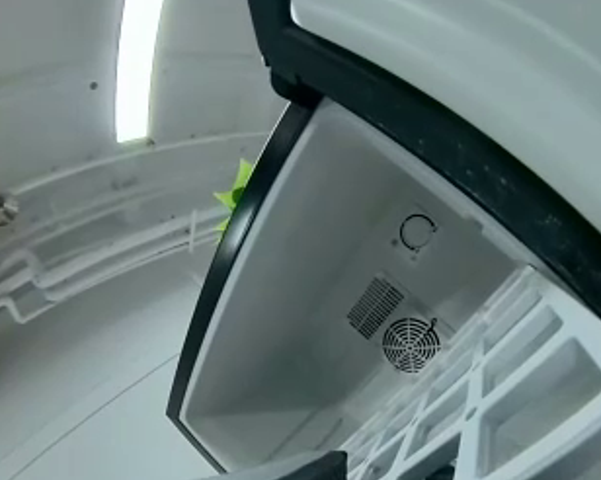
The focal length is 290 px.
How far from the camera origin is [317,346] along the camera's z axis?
400 mm

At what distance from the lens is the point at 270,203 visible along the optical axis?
0.809 ft

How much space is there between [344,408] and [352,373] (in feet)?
0.211

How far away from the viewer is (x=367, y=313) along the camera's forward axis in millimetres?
357

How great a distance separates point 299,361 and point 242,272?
0.781 ft

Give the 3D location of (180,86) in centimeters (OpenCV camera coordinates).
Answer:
(-114.5, -142.1, 277.6)

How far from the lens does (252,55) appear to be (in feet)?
9.674

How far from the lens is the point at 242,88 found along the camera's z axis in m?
3.212

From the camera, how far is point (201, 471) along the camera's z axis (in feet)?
5.415

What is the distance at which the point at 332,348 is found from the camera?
38.9 centimetres

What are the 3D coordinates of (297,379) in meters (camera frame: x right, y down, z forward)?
(-0.013, 0.208, 0.421)

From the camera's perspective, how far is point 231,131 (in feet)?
11.754

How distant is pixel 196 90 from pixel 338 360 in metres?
3.180

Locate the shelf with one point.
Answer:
[523, 404]
